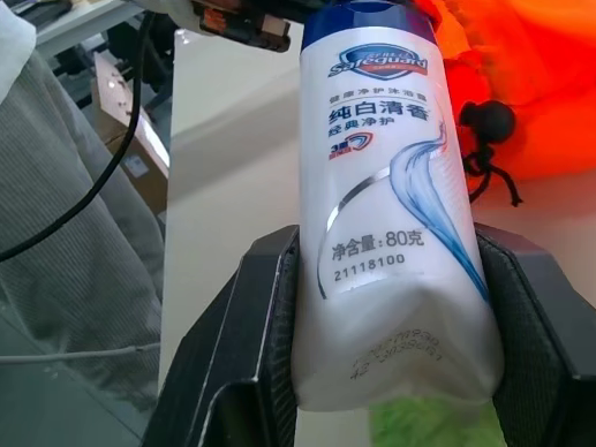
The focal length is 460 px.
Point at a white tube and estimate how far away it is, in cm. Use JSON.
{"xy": [385, 209], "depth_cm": 7.6}
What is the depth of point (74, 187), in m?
0.552
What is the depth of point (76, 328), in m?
0.614
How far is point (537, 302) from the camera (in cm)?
6.2
